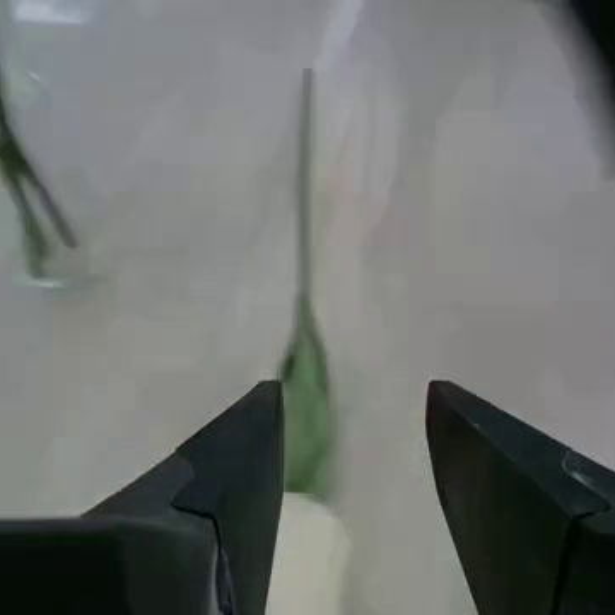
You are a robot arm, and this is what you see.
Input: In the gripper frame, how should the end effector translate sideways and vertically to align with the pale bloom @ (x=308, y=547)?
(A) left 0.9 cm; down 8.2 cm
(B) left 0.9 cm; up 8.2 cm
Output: (A) left 0.9 cm; down 8.2 cm
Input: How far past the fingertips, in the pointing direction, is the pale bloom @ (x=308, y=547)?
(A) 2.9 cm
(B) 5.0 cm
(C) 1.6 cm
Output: (B) 5.0 cm
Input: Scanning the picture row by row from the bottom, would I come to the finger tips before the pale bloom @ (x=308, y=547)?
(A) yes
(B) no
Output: (B) no
